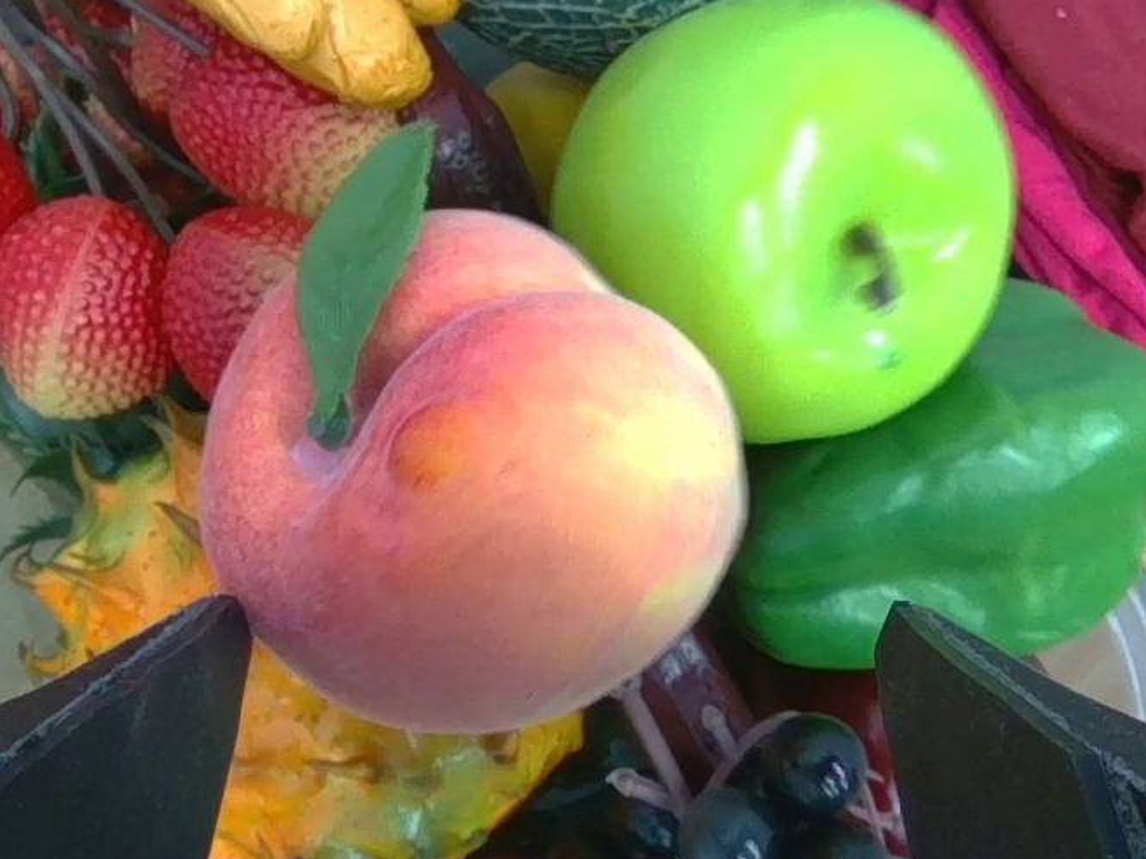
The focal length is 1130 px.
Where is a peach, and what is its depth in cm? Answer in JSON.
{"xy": [485, 482], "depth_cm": 12.5}
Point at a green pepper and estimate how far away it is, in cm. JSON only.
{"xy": [980, 482], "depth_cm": 20.6}
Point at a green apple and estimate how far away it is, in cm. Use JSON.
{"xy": [798, 196], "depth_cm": 17.0}
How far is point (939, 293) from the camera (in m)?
0.185
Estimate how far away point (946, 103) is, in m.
0.179
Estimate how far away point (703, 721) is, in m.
0.215
